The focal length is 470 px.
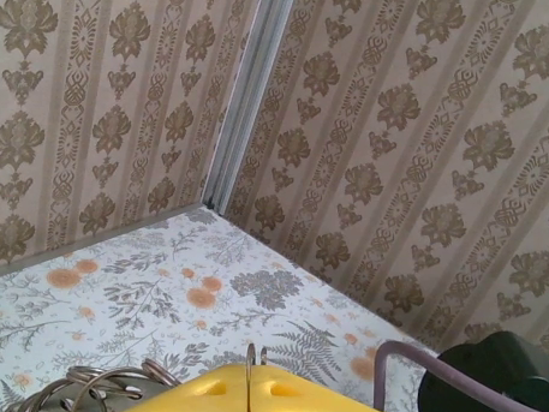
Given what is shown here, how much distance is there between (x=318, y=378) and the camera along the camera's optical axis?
0.58m

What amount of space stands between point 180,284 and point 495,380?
471mm

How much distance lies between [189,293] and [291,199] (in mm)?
306

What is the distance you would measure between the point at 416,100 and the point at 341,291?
35.3 centimetres

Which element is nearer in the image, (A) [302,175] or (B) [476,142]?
(B) [476,142]

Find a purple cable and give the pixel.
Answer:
(428, 363)

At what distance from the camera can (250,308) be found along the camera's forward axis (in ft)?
2.16

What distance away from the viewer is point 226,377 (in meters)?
0.08

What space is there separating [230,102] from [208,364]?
0.49 m

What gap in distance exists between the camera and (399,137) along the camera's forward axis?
750 millimetres

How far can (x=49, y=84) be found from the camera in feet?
1.71

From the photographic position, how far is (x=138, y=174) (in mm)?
735

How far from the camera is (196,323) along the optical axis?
1.934 feet

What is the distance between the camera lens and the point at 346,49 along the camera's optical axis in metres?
0.76

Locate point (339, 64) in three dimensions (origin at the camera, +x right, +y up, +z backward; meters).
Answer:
(0.104, 0.229, -0.772)

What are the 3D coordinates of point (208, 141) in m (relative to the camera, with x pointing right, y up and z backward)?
(-0.122, 0.119, -0.856)

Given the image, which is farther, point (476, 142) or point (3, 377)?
point (476, 142)
